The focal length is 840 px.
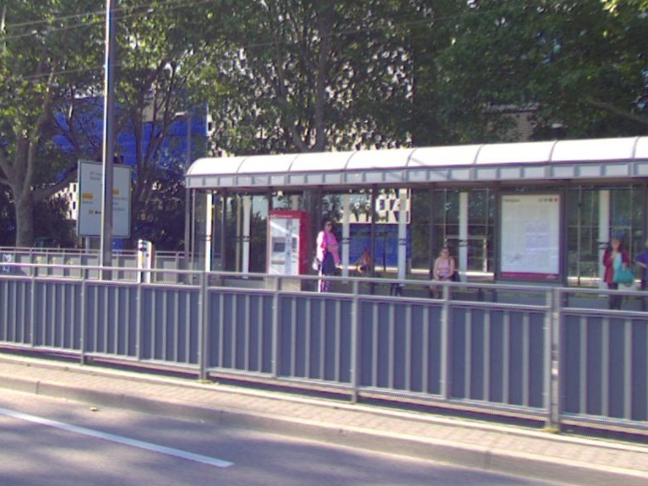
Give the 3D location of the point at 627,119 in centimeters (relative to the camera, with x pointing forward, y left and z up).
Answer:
(3646, -1164, 478)

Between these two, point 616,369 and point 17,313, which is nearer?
point 616,369

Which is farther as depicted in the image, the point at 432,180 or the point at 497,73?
the point at 497,73

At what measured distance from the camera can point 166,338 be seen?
24.4ft

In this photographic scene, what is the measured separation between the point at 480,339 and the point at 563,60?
26.1 m

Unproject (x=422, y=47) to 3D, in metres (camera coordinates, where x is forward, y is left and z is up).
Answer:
(38.25, -4.11, 8.29)

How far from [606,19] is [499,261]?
10587 mm

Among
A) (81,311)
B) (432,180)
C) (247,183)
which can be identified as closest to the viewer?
(81,311)

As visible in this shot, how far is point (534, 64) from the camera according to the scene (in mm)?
28998

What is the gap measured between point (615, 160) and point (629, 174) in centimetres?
35

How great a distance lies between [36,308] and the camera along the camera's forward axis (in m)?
8.21

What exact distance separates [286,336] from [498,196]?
1276 centimetres

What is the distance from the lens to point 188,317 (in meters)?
7.39

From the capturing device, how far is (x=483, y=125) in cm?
3138

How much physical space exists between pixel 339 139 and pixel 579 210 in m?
33.5

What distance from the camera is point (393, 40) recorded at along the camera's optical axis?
126 feet

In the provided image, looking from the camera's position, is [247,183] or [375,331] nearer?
[375,331]

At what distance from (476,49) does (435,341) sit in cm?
2211

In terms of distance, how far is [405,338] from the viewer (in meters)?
6.62

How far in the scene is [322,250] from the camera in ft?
63.2

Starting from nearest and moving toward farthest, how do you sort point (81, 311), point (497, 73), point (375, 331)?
point (375, 331), point (81, 311), point (497, 73)

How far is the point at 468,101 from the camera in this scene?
30146 mm

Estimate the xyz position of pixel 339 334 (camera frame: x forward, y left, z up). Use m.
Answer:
(6.83, -0.09, -0.70)
